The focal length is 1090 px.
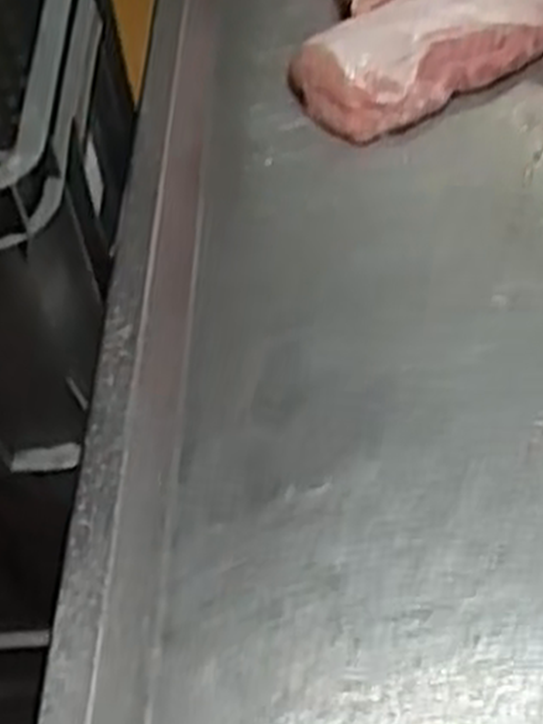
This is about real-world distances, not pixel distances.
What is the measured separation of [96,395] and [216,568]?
134mm

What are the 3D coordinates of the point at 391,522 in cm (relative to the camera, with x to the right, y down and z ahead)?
(7.0, 9.5, 63.1)

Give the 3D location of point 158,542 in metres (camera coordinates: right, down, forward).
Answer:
(-0.065, 0.105, 0.638)

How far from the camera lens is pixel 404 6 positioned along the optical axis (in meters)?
0.935

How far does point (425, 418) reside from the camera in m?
0.689

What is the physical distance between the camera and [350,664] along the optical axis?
569mm

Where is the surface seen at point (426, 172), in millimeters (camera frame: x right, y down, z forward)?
(121, -145, 850)

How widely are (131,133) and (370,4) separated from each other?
257 mm

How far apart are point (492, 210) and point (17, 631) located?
1.777ft

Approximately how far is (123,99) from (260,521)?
0.357 m

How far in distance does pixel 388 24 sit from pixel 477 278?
0.253m

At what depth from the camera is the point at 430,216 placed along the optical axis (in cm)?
82.5

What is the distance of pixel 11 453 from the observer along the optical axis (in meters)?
0.771

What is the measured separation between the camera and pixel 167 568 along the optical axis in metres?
0.616

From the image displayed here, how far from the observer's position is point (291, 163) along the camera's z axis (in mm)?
894

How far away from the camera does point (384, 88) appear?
86.5cm

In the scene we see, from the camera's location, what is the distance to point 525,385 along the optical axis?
0.709m
